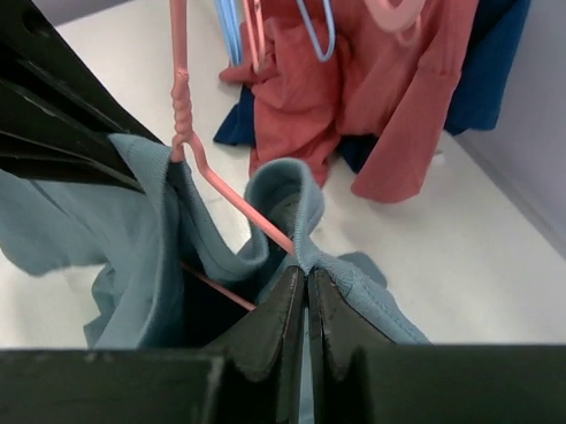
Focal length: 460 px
viewer distance to the spot at pixel (x=155, y=222) (centimeters)	20.5
the spot at pixel (x=404, y=35) depth value (centimeters)	36.5
the spot at pixel (x=411, y=259) distance from lens (centimeters)	56.8
